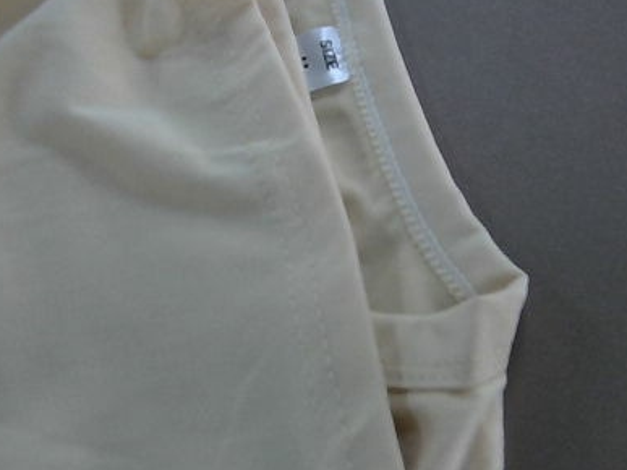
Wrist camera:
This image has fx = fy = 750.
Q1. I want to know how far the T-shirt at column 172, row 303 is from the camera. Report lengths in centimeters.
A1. about 18.8 cm

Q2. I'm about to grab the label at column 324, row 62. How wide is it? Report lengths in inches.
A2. about 0.5 in

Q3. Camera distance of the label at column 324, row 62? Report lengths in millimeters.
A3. about 214 mm

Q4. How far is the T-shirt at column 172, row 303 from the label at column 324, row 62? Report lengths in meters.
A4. about 0.080 m

